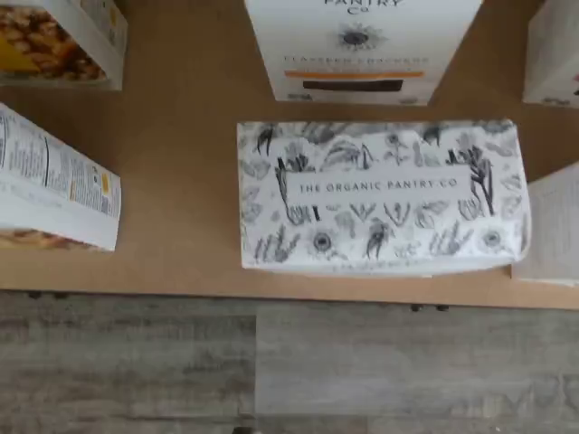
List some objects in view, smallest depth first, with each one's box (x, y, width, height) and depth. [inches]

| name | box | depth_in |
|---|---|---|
| white patterned box | [238, 121, 293, 155] | 9.0 |
| white cereal box | [0, 104, 121, 147] | 12.3 |
| white patterned box | [245, 0, 237, 105] | 13.1 |
| white cereal box | [0, 0, 128, 90] | 13.8 |

